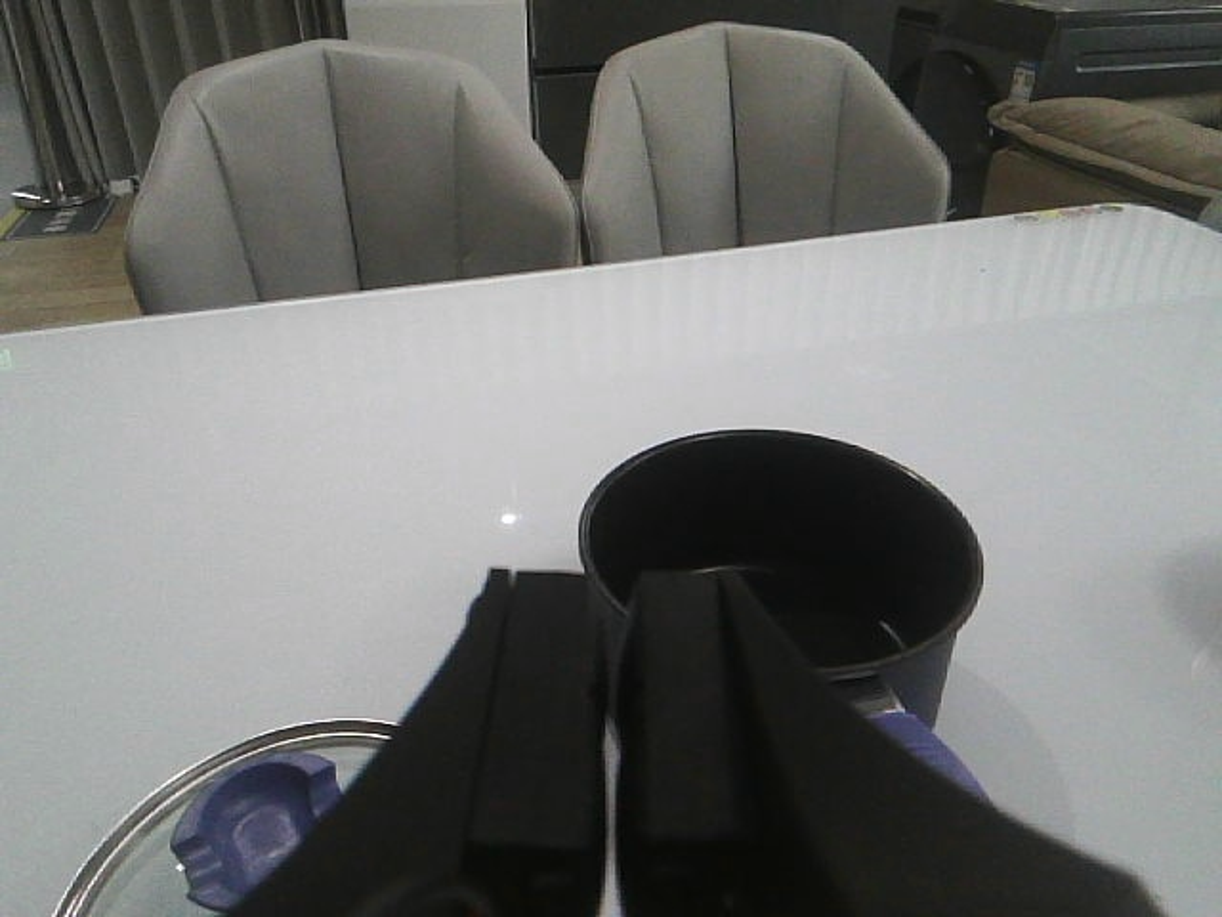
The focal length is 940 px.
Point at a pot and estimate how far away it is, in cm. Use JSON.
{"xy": [783, 554], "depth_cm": 51.1}
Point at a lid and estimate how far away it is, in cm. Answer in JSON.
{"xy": [224, 820], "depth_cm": 33.3}
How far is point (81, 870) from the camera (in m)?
0.369
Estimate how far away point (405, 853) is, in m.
0.068
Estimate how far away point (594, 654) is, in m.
0.097
